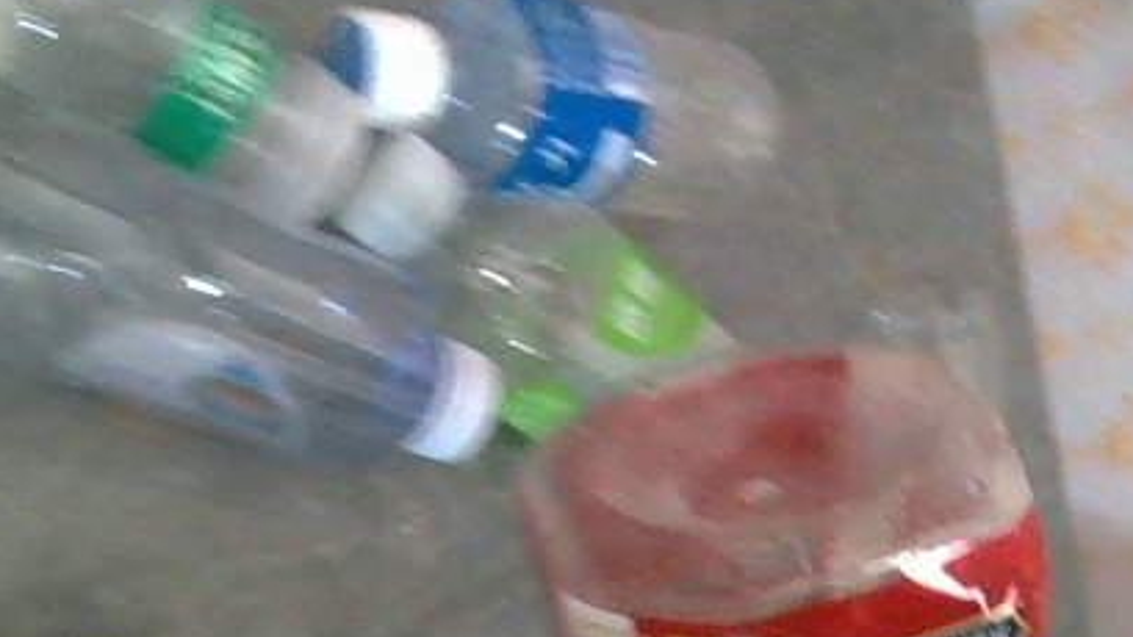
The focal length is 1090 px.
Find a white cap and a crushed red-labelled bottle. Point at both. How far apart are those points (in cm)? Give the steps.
White cap: pixel (380, 54), depth: about 28.3 cm
Crushed red-labelled bottle: pixel (788, 546), depth: about 12.8 cm
Gap across the image: about 13.9 cm
Depth gap = 28.3 - 12.8 = 15.5 cm
Straight-line distance = sqrt(gap across the image^2 + depth gap^2) = sqrt(13.9^2 + 15.5^2) = 20.8 cm
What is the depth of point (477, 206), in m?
0.305
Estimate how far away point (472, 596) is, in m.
0.328
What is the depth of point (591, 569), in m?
0.143
